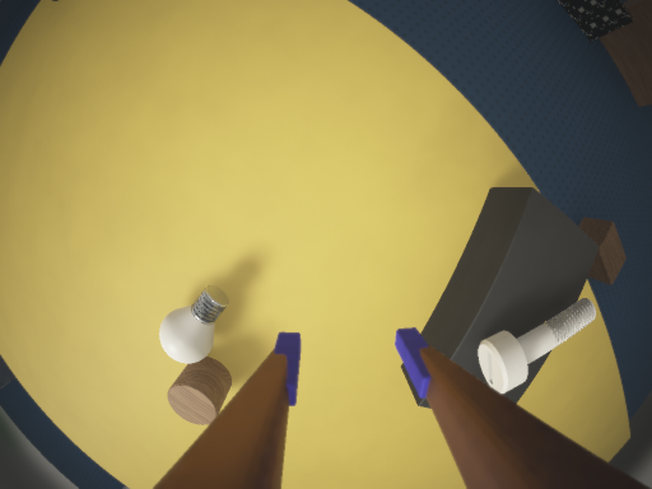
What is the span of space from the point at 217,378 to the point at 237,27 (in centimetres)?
23.0

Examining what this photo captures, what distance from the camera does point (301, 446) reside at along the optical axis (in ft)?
0.631

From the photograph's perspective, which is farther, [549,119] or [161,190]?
[549,119]

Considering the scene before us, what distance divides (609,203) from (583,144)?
425 mm

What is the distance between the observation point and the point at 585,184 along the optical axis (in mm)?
1077

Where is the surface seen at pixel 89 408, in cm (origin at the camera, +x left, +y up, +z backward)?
(25.3, -17.5, -19.1)

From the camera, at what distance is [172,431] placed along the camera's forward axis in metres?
0.191

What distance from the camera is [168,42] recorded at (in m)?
0.140

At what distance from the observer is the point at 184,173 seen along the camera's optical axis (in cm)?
15.6

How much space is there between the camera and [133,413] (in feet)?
0.621

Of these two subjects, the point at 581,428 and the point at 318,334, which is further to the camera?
the point at 581,428

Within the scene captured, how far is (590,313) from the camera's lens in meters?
0.105

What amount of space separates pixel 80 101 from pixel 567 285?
1.203ft

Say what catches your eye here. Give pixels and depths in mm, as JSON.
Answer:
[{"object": "bolt", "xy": [532, 345], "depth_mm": 108}, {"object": "bulb", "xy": [192, 326], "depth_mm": 143}, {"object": "box", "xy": [508, 279], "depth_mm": 124}, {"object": "cylinder", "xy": [200, 391], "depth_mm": 142}]

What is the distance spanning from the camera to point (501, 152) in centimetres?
15.6

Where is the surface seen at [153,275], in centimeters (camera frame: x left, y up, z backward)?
(11.7, -2.1, -16.7)

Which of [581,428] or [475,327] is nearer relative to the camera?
[475,327]

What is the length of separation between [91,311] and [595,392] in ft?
1.766
